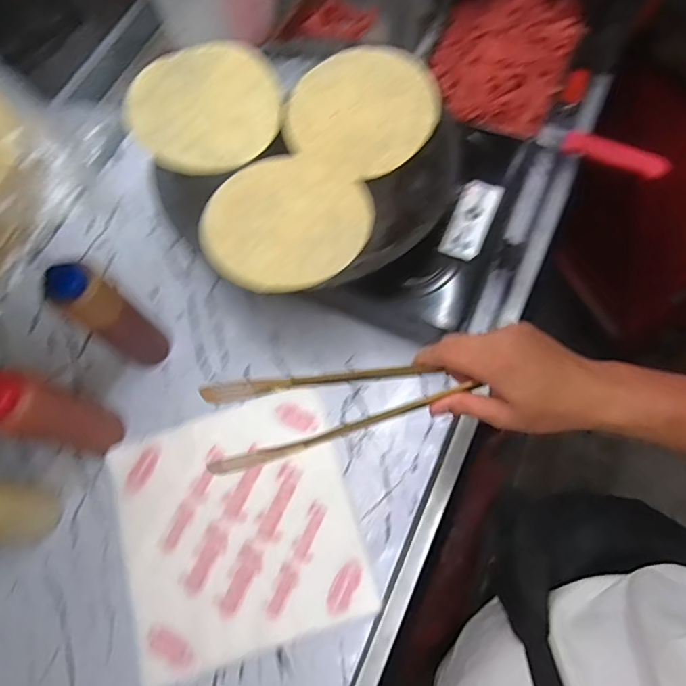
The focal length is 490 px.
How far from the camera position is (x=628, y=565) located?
42.5cm

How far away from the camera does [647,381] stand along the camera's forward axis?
37.0cm

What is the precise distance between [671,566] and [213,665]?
43.9cm

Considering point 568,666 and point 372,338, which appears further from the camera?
point 372,338

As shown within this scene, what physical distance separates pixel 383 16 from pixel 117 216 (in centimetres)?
71.8

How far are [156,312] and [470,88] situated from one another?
19.76 inches

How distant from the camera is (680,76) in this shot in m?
0.765

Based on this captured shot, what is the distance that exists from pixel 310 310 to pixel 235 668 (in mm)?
396

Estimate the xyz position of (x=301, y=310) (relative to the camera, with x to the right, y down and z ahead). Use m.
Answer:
(-0.053, -0.041, 0.622)

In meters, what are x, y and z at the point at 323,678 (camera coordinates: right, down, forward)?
(-0.019, 0.331, 0.484)

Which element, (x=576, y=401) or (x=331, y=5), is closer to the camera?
(x=576, y=401)

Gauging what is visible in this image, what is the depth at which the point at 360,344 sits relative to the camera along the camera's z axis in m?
0.600

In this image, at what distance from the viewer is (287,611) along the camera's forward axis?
0.506m

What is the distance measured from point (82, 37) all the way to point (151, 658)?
0.971 meters

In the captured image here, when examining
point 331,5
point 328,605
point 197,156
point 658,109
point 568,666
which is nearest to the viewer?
point 568,666

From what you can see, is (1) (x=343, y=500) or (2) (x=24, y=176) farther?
(1) (x=343, y=500)

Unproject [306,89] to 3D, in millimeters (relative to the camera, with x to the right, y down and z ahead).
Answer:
(-43, -295, 571)

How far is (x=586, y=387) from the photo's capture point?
1.214ft

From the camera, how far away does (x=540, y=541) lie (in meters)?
0.424

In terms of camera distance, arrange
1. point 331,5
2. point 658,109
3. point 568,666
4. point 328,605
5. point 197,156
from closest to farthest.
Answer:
point 568,666 < point 328,605 < point 197,156 < point 331,5 < point 658,109

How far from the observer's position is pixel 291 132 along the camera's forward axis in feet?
1.852

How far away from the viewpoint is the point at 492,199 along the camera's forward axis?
55.7 cm

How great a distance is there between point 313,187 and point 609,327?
1038 mm
